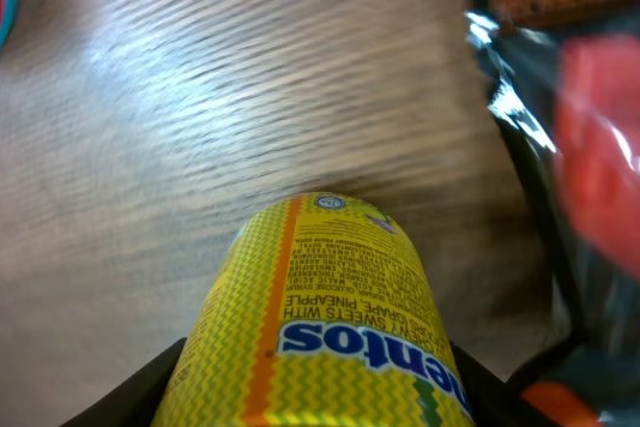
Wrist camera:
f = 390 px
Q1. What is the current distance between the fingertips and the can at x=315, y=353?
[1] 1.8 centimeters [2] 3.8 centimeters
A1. 2

